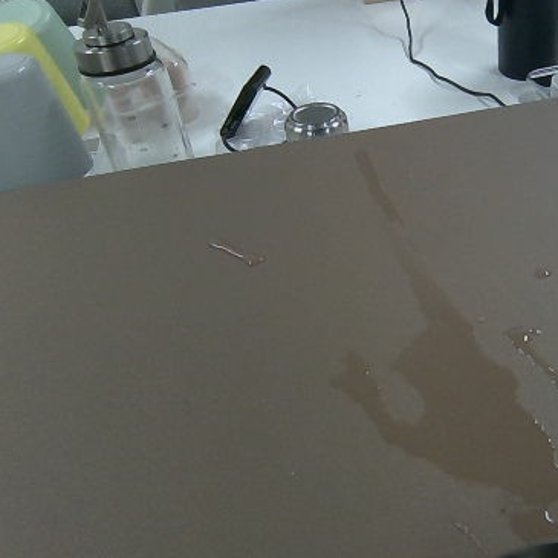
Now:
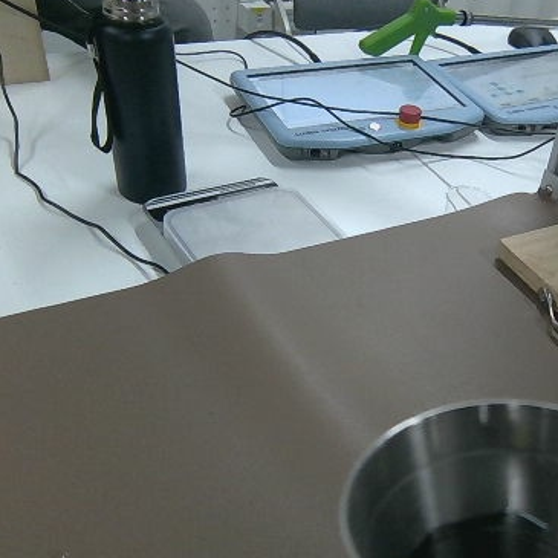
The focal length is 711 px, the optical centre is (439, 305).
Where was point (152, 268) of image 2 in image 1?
hidden
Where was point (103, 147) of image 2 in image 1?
[495, 20]
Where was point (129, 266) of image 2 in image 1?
hidden
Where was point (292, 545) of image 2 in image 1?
out of view
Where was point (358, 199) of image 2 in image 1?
out of view
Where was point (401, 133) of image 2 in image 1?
out of view
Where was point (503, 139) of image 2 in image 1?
out of view
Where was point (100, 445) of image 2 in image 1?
out of view
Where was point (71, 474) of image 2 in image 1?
[539, 217]
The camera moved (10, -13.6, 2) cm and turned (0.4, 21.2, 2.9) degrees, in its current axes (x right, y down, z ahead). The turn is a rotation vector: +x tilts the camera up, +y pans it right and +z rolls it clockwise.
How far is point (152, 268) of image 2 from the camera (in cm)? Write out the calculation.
Match in image 1: hidden, so can't triangulate
Estimated depth ≈ 67.5 cm
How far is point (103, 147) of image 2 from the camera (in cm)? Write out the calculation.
Match in image 1: (495, 20)
Lens distortion: small
Corrected for the turn = (495, 20) rotated by (-0.4, -21.2, -2.9) degrees = (211, 18)
Disparity in y = 18 - 147 = -129 px
Pixels from centre = 18 - 305 = -287 px
Depth = (focal length * move down - pixels from centre * move ahead) / disparity = (711 * (-13.6) - (-287) * 2) / (-129) = (-9669.6 - (-574)) / (-129) = -9095.6 / (-129) = 70.5 cm
